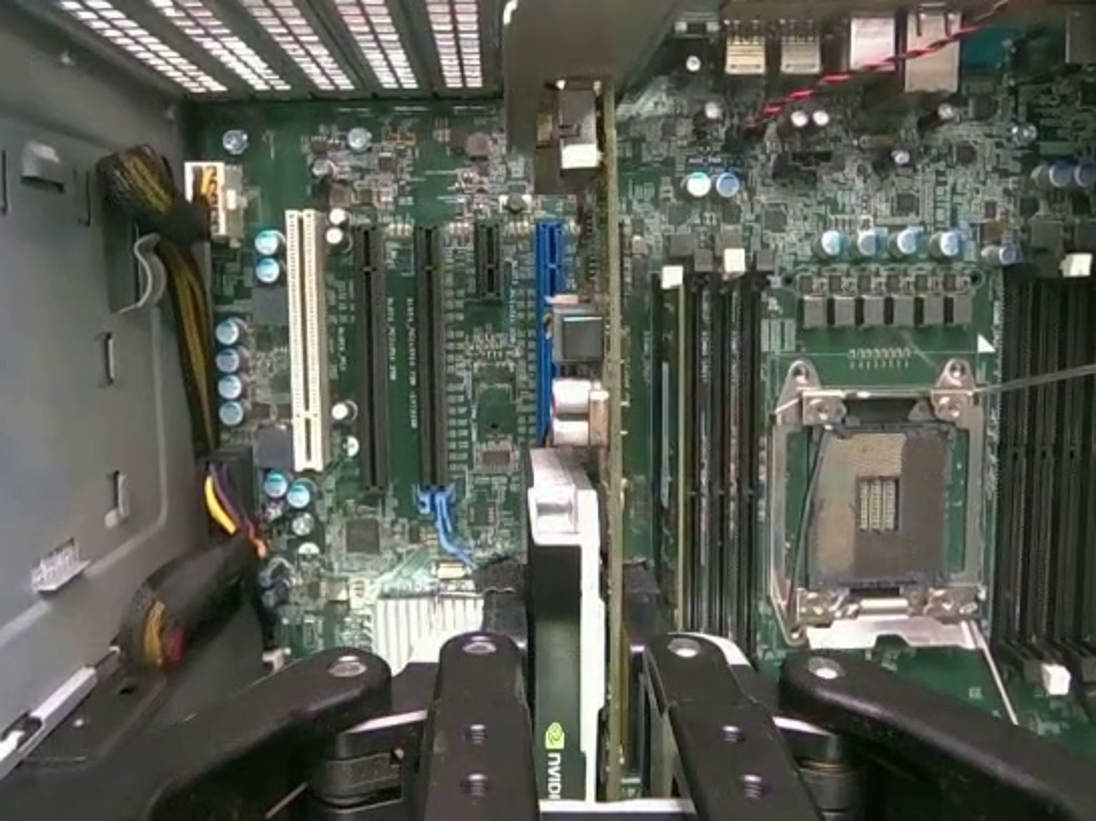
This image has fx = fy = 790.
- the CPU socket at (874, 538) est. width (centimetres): 8
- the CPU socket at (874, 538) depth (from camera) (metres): 0.28
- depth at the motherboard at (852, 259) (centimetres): 27
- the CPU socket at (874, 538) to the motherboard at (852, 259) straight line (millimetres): 99
